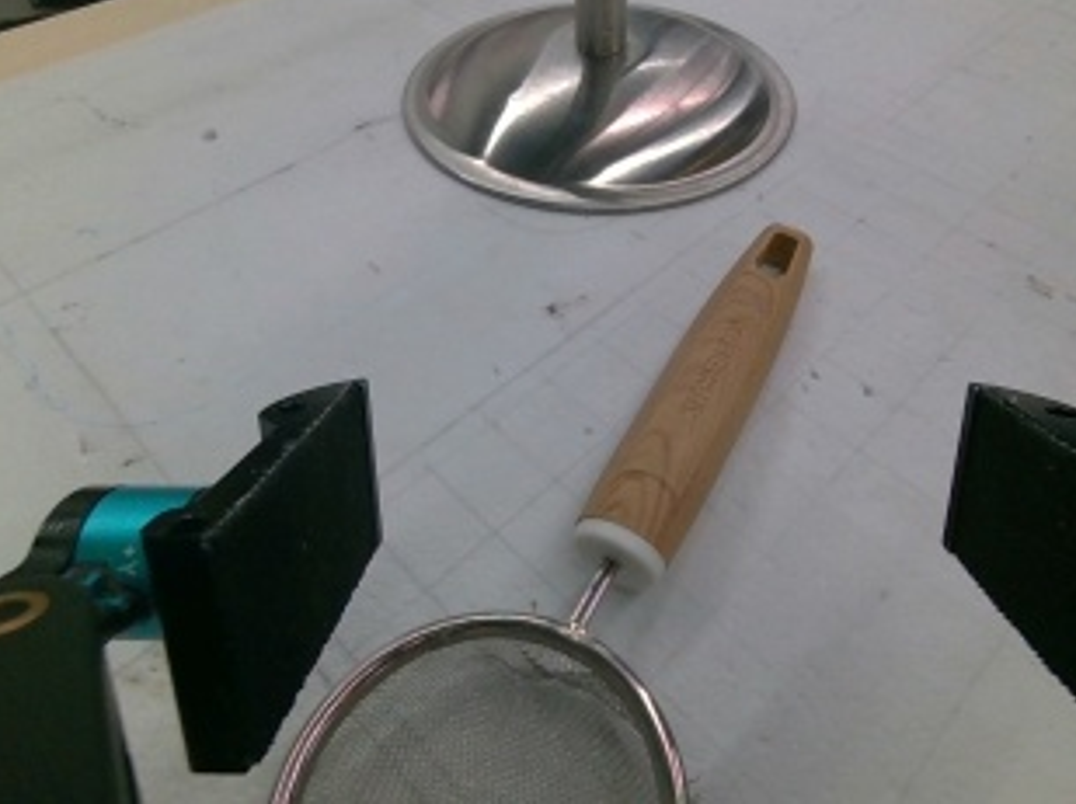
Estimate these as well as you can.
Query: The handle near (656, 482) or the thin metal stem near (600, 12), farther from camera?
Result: thin metal stem
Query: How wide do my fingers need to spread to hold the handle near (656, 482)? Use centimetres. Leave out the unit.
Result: 2.2
